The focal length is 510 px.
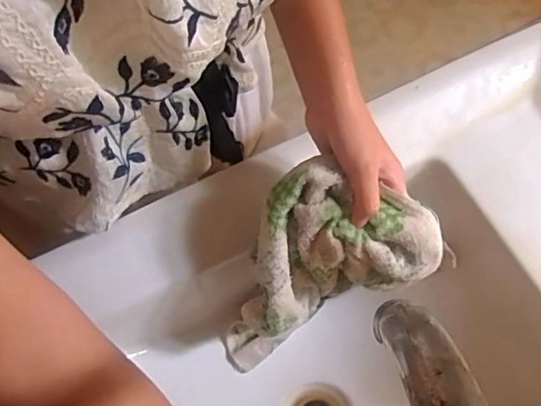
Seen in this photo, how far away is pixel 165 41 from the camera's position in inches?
10.58

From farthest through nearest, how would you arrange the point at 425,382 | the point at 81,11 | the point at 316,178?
the point at 316,178, the point at 81,11, the point at 425,382

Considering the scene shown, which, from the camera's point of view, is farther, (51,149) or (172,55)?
(51,149)

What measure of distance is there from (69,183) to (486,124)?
39.7 centimetres

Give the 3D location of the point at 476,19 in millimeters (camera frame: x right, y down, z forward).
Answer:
(621, -552, 1500)

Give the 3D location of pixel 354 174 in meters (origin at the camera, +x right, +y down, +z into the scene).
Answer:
(0.062, -0.021, 0.371)

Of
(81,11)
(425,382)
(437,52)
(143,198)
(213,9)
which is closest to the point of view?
(425,382)

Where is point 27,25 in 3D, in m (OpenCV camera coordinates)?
(-0.101, -0.074, 0.214)

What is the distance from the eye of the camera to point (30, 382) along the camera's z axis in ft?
0.839

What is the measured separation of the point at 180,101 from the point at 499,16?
1.380 metres

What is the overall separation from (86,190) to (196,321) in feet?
0.654

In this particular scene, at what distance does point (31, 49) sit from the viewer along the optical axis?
222mm

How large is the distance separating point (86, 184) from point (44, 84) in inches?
8.16

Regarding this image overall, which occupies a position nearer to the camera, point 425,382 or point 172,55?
point 425,382

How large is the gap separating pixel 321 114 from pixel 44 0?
0.214m

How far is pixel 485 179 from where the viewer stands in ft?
1.581

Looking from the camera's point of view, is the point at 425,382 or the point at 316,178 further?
the point at 316,178

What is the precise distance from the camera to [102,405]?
0.918 ft

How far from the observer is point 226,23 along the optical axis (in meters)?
0.296

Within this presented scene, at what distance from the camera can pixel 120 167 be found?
1.385 feet

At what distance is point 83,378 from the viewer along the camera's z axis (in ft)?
0.912

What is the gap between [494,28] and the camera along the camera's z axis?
4.831 ft

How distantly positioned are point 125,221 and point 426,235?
0.257m
